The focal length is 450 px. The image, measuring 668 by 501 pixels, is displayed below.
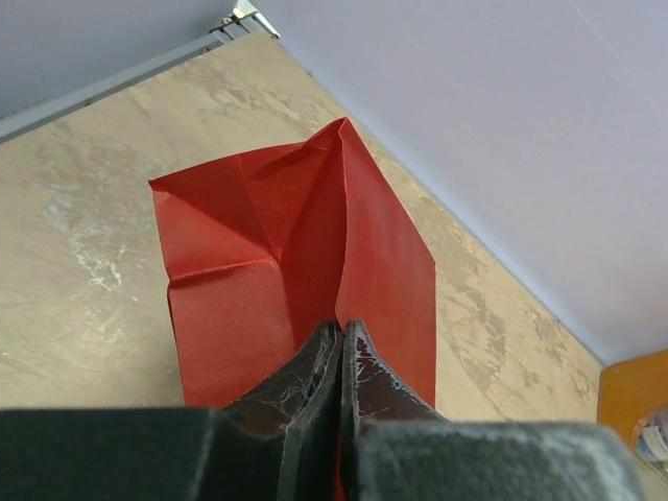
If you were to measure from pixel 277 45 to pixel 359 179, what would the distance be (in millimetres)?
408

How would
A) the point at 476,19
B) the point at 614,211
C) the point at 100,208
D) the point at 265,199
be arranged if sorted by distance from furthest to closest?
the point at 614,211 → the point at 476,19 → the point at 100,208 → the point at 265,199

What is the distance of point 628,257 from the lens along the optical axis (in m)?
0.49

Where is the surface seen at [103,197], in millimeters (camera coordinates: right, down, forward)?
(-167, -38, 338)

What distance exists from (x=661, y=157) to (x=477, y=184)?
18.9 cm

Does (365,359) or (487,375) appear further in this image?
(487,375)

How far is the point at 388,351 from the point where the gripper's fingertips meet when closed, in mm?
36

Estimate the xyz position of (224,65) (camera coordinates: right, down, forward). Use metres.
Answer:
(-0.109, -0.187, 0.463)

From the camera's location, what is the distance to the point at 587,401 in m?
0.52

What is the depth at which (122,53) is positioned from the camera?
16.69 inches

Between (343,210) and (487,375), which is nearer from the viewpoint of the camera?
(343,210)

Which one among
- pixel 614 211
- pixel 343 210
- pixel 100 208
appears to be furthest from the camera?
pixel 614 211

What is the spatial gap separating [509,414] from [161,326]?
347 millimetres

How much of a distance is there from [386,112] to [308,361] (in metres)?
0.48

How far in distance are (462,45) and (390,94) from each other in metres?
0.10

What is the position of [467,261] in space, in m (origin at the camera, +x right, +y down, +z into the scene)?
(0.159, 0.013, 0.526)

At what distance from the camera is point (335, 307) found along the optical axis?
0.16 meters

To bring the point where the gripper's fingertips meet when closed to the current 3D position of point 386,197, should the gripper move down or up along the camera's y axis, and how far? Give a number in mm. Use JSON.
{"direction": "up", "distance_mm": 48}

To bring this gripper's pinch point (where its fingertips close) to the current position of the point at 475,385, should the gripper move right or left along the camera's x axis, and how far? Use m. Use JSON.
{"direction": "right", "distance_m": 0.139}

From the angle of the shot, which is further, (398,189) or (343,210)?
(398,189)

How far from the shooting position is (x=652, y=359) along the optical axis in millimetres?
514

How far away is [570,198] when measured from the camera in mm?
488

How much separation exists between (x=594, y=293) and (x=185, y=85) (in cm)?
52.6

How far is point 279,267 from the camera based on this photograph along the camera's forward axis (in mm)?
191

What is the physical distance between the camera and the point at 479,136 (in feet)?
1.63

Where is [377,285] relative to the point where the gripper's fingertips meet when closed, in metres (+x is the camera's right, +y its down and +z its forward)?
(0.014, -0.012, 0.029)

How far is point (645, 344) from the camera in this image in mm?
552
